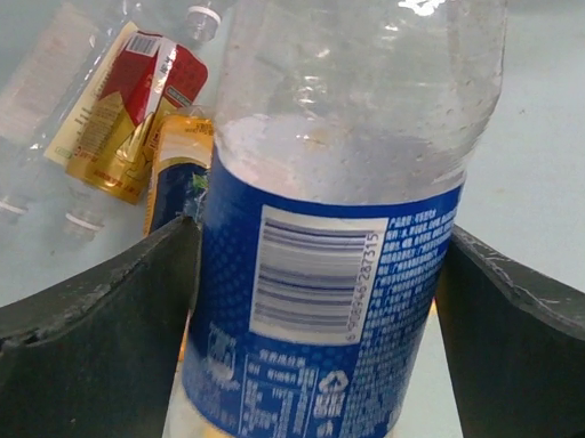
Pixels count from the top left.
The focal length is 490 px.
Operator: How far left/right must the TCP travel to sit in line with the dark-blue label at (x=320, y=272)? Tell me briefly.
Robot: 0.003 m to the right to line up with the dark-blue label at (x=320, y=272).
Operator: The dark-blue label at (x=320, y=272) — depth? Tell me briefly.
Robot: Approximately 0.102 m.
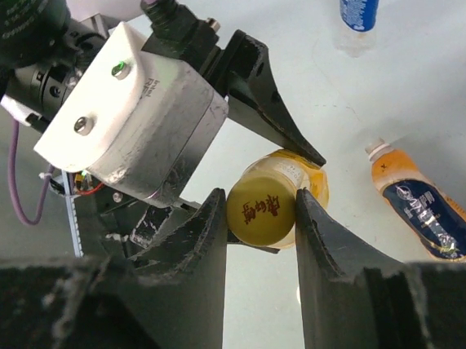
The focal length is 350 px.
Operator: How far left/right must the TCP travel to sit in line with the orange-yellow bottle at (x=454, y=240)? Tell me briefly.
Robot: 0.204 m to the right to line up with the orange-yellow bottle at (x=454, y=240).
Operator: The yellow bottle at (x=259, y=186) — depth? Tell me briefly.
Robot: Approximately 0.134 m.
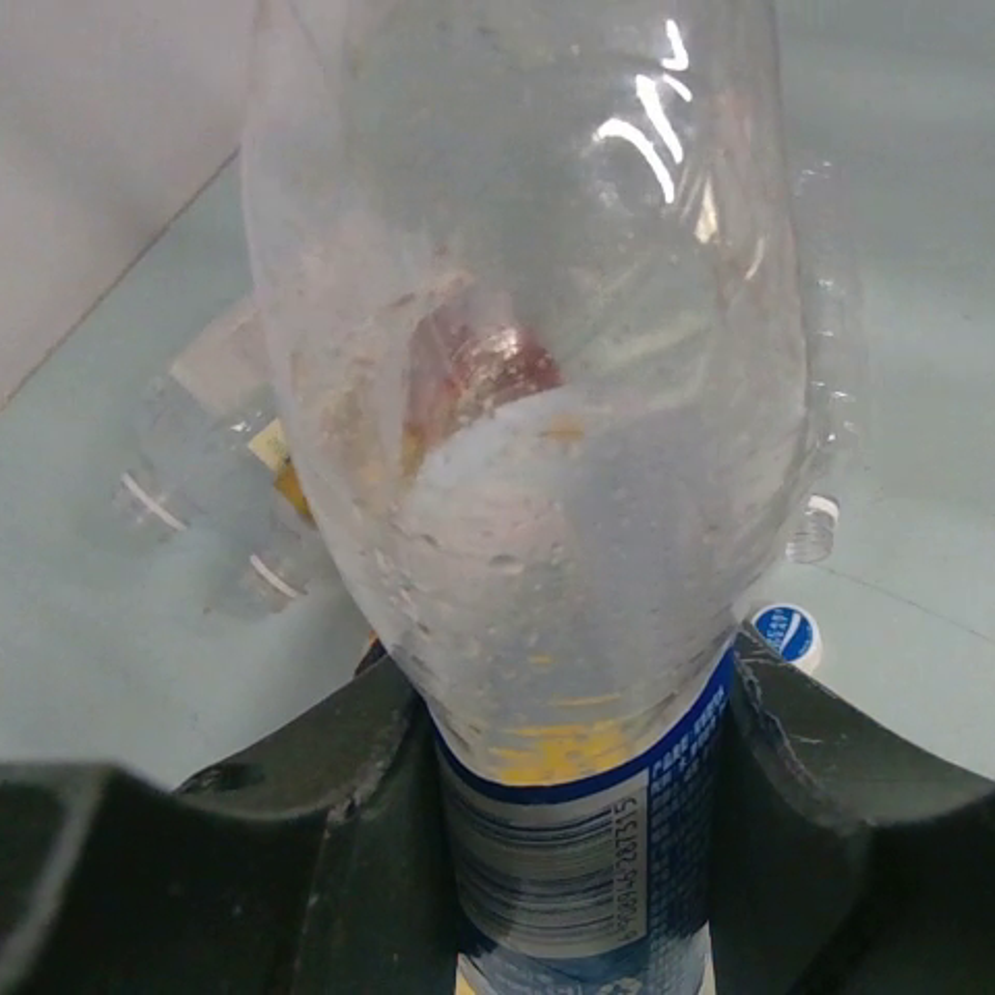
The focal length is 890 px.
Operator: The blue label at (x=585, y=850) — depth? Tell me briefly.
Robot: Approximately 0.068 m.
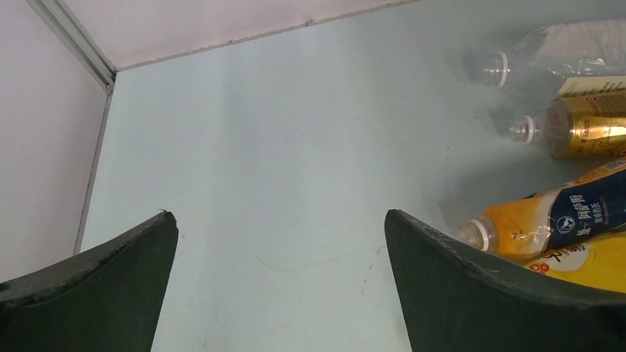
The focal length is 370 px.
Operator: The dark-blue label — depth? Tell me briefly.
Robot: Approximately 0.314 m.
